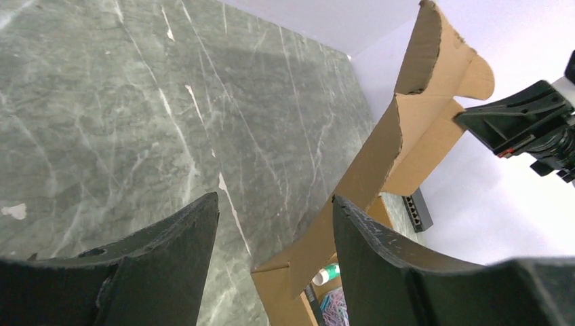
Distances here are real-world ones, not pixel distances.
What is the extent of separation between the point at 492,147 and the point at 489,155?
0.377 m

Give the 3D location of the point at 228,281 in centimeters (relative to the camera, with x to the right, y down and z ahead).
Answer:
(-5.9, 11.8, 29.6)

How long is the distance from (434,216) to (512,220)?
0.591ft

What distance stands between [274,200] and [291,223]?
0.042 metres

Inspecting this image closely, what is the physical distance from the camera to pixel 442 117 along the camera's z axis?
1.365 ft

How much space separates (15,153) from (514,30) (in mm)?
909

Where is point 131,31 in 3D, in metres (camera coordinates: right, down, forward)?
(-0.169, -0.145, 0.316)

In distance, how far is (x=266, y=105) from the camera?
45.5 centimetres

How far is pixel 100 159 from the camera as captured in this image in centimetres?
24.6

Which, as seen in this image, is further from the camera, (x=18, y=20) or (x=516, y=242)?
(x=516, y=242)

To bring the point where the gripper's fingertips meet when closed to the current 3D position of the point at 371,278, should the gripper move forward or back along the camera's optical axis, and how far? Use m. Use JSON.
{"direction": "back", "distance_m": 0.069}

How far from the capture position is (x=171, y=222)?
0.332ft

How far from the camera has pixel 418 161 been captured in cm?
45.2

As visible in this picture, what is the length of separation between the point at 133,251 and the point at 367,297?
0.216ft

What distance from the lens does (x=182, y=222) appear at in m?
0.101

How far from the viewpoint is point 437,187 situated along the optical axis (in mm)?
815

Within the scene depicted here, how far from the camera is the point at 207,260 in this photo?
0.419ft

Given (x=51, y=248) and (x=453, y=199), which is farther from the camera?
(x=453, y=199)

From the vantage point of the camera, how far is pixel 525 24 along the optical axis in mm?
658

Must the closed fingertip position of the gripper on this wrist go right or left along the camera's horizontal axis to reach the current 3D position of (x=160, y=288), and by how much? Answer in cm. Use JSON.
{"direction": "left", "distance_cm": 2.9}

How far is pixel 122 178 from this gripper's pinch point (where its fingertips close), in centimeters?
17.3

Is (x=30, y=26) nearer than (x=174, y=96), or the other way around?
(x=30, y=26)

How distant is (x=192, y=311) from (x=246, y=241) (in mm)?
225

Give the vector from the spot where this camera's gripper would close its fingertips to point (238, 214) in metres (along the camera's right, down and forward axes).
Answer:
(-0.049, 0.040, 0.187)

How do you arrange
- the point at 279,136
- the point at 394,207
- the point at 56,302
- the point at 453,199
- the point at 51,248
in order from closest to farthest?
the point at 56,302 < the point at 51,248 < the point at 279,136 < the point at 394,207 < the point at 453,199

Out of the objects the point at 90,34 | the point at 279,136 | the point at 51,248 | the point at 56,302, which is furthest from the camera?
the point at 279,136

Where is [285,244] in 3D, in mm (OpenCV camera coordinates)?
(-1, 103, 378)
